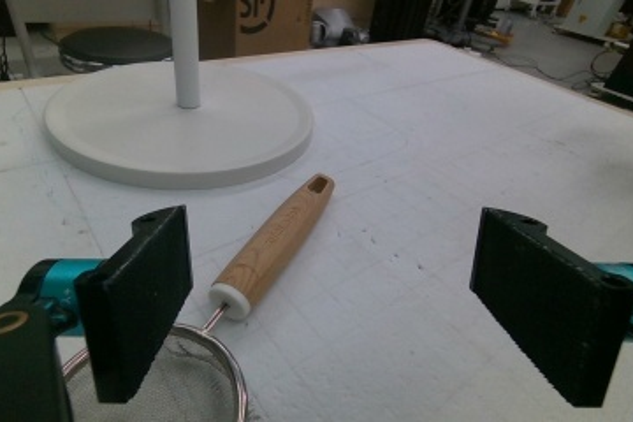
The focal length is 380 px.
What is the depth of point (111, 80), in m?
0.332
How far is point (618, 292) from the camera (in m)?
0.062
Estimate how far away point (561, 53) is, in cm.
372.0
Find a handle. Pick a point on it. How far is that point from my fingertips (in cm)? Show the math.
Where the fingertips would meet: at (330, 232), depth ≈ 11.2 cm
Handle: at (245, 280), depth ≈ 17.0 cm
Forward = object depth − fingertip depth = 17.0 − 11.2 = 5.8 cm
Right of the fingertips ≈ -3.2 cm
Down from the fingertips ≈ 2.5 cm
Straight-line distance = √(forward² + right² + down²) = √(5.8² + (-3.2)² + 2.5²) = 7.1 cm
